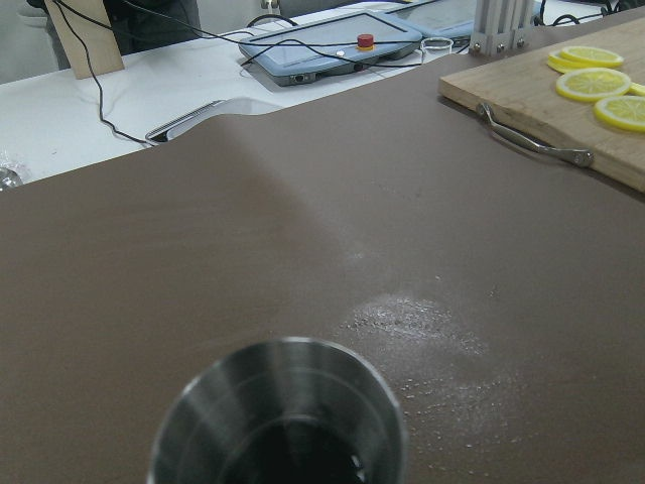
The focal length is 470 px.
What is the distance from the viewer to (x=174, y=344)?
0.831ft

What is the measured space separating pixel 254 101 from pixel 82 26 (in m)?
0.442

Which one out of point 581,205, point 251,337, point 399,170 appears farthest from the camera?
point 399,170

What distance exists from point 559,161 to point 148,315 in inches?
12.50

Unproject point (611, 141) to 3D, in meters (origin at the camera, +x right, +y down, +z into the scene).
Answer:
(0.215, -0.077, 0.349)

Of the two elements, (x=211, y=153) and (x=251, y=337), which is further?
(x=211, y=153)

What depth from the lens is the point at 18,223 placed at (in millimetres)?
354

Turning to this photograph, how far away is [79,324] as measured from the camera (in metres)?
0.270

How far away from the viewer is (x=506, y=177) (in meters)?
0.353

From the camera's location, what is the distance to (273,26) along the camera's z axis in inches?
41.69

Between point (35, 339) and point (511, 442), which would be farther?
point (35, 339)

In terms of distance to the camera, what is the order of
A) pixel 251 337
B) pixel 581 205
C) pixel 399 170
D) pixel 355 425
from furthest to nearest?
pixel 399 170 > pixel 581 205 > pixel 251 337 > pixel 355 425

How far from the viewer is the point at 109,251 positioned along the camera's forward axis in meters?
0.320

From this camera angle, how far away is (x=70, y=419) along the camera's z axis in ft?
0.730

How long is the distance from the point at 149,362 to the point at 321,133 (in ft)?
0.862

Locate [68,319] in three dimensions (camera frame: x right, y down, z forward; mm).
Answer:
(-149, 43, 274)

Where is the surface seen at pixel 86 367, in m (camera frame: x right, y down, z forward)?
(-0.124, 0.064, 0.246)

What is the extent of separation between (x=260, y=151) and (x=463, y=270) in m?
0.214

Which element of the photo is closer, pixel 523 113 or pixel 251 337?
pixel 251 337

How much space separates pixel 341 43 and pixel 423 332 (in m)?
0.714

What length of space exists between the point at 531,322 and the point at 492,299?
23 millimetres

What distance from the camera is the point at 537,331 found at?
24.3 cm

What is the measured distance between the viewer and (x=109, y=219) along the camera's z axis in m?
0.349
